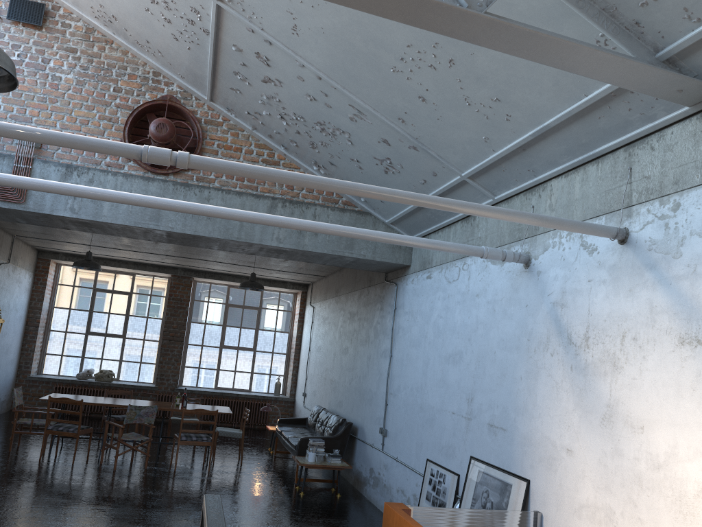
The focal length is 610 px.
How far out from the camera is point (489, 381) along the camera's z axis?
5.92 metres

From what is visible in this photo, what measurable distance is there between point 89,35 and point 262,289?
5.25 meters

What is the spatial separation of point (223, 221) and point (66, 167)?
6.67ft

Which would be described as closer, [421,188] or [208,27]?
[208,27]

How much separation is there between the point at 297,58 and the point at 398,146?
4.49ft

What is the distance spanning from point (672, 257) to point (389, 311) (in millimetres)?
5740

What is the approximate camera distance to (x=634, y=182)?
168 inches

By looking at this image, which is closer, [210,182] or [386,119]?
[386,119]

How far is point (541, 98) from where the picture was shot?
4.49 meters

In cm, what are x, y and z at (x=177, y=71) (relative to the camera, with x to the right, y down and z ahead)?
(-223, -248, 784)

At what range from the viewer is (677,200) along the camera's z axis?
12.6 feet

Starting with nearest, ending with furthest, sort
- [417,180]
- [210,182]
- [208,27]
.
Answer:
[208,27]
[417,180]
[210,182]

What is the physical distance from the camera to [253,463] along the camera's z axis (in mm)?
10956

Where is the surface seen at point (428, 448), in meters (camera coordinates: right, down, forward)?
(0.91, 2.18, 7.16)

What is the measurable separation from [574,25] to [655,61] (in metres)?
0.52

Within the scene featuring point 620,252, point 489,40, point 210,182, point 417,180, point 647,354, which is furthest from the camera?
point 210,182

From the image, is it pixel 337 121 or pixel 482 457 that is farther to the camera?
pixel 337 121

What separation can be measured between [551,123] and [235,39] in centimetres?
339

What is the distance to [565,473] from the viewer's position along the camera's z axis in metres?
4.59

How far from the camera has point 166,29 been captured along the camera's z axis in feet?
22.8

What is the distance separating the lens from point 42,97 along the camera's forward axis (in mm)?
7753

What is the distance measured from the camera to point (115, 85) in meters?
8.00

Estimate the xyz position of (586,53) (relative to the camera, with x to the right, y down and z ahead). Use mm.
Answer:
(1302, -1162, 3361)
